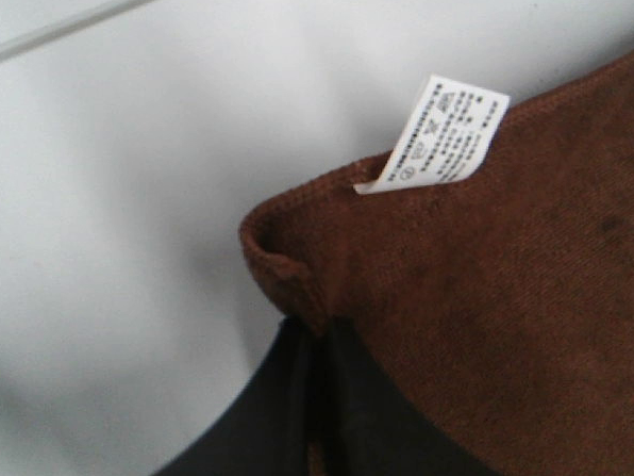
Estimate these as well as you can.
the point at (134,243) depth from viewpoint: 164 mm
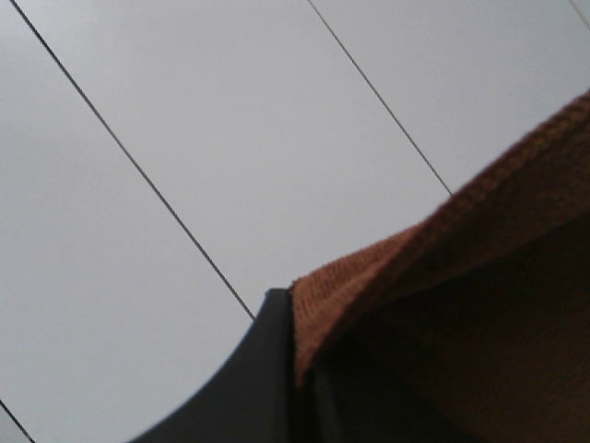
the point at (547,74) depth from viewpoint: 733 mm
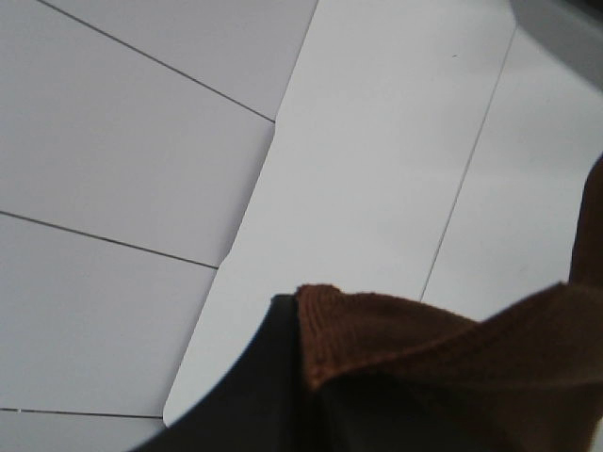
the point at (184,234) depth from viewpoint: 1004 mm
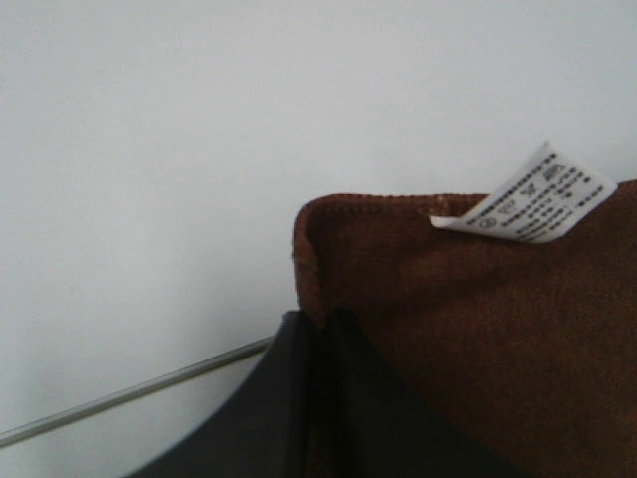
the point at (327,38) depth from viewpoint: 269 mm
